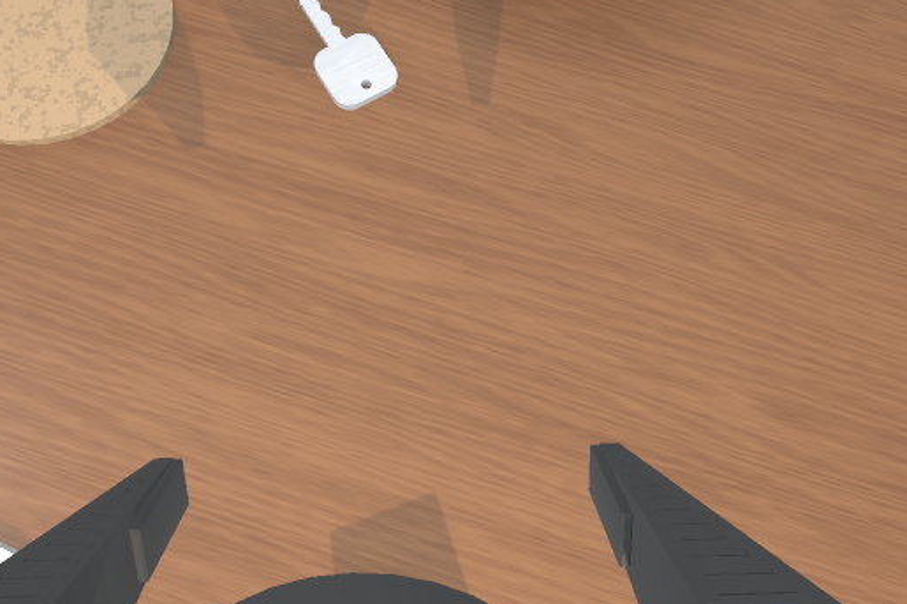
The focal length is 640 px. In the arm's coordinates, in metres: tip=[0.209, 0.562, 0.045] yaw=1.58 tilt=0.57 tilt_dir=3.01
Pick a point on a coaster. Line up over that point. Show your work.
Coaster: pixel (37, 30)
Going straight down, the gripper lands at: (381, 462)
Error right in the image ~ -0.129 m
Error up in the image ~ 0.159 m
Image right, in the arm's axes = (cos(yaw), sin(yaw)) = (cos(1.58), sin(1.58)) = (-0.009, 1.000)
Image up, in the arm's axes = (-sin(yaw), cos(yaw)) = (-1.000, -0.009)
Move = error right * image right + error up * image up = -0.129 * (-0.009, 1.000) + 0.159 * (-1.000, -0.009) = (-0.158, -0.130) m
Target = tip + move = (0.209, 0.562) + (-0.158, -0.130) = (0.051, 0.432) m
Distance to move = sqrt((-0.158)**2 + (-0.130)**2) = 0.205 m
Lined up before the move (within 0.02 m)? 0.205 >= 0.02, so no
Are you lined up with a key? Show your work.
Key: pixel (349, 60)
Going straight down, the gripper lands at: (381, 462)
Error right in the image ~ -0.011 m
Error up in the image ~ 0.148 m
Image right, in the arm's axes = (cos(yaw), sin(yaw)) = (cos(1.58), sin(1.58)) = (-0.009, 1.000)
Image up, in the arm's axes = (-sin(yaw), cos(yaw)) = (-1.000, -0.009)
Move = error right * image right + error up * image up = -0.011 * (-0.009, 1.000) + 0.148 * (-1.000, -0.009) = (-0.148, -0.012) m
Target = tip + move = (0.209, 0.562) + (-0.148, -0.012) = (0.061, 0.550) m
Distance to move = sqrt((-0.148)**2 + (-0.012)**2) = 0.148 m
Lined up (within 0.02 m)? 0.148 >= 0.02, so no
